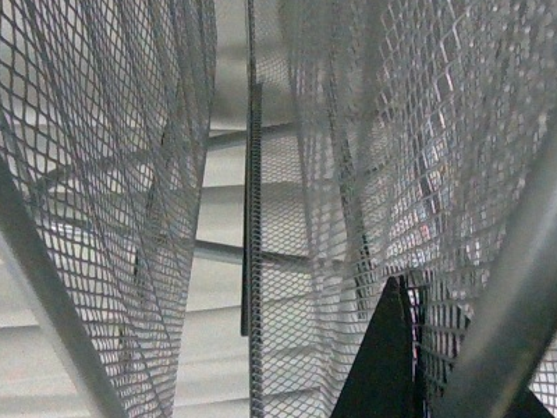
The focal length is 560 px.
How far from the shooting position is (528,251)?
64mm

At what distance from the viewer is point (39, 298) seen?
0.104 meters

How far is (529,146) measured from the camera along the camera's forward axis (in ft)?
0.289

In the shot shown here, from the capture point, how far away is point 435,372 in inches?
3.08

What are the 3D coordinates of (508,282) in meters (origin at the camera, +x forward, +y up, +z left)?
(0.066, -0.009, -0.028)

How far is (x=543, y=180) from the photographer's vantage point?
6.2cm

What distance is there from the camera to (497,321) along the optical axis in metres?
0.067

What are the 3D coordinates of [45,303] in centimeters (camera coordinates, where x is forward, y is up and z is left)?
(10.5, -1.6, 4.1)

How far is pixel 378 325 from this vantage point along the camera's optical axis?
81mm

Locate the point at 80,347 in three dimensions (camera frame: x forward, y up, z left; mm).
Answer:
(116, -27, 38)

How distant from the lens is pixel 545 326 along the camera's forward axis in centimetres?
6.5

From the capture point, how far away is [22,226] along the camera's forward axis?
0.094 meters
